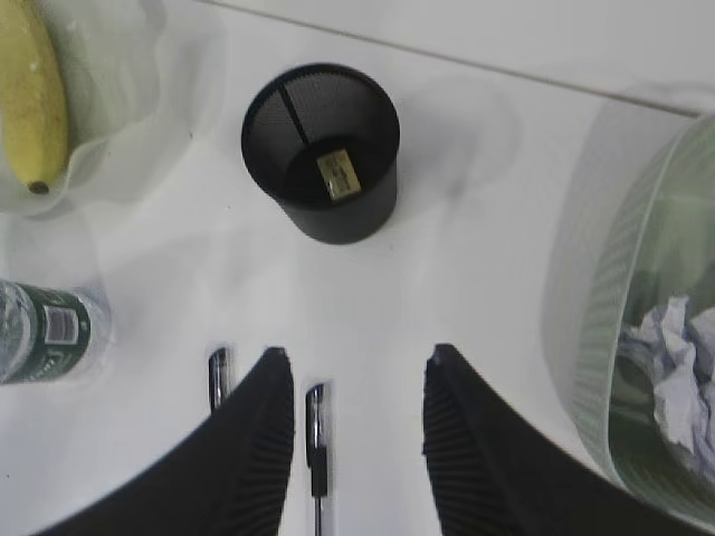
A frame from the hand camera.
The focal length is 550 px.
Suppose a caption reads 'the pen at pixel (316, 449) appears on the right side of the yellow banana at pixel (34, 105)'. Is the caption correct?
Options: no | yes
yes
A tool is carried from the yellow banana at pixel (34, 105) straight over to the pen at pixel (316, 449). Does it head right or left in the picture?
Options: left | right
right
